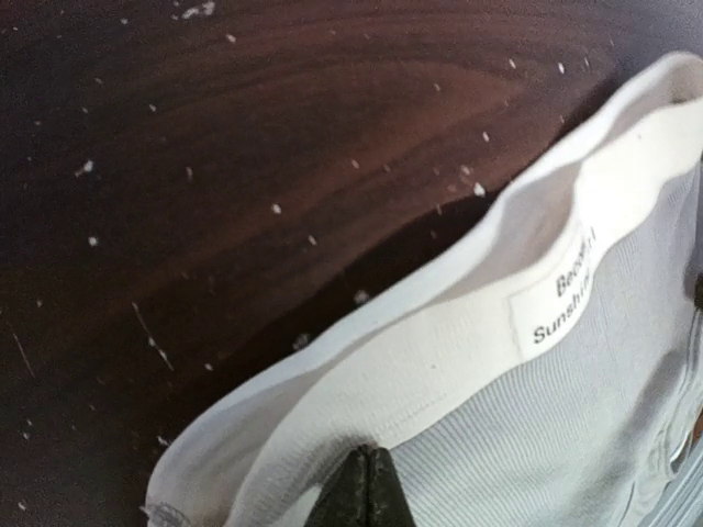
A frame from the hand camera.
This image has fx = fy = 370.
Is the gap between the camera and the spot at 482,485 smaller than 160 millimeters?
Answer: Yep
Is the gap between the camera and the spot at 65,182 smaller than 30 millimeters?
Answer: Nope
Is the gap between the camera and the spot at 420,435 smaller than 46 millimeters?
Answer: Nope
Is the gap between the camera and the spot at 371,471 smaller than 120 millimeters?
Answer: Yep
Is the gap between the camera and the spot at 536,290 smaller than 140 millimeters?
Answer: Yep
